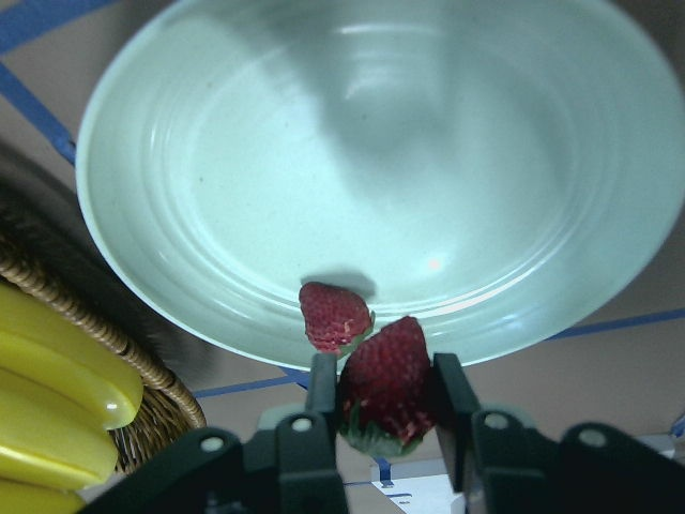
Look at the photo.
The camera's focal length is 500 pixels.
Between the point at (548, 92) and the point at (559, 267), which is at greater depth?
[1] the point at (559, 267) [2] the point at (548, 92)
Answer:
1
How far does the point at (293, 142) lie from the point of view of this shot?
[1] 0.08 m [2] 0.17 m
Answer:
2
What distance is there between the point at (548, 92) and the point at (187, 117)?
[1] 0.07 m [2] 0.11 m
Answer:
2
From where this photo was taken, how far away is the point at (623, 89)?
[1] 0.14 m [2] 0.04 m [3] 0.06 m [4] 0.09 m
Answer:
1
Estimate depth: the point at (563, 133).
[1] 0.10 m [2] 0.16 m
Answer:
2
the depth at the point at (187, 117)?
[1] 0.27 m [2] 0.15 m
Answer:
2
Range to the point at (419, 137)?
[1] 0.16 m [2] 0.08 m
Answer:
1
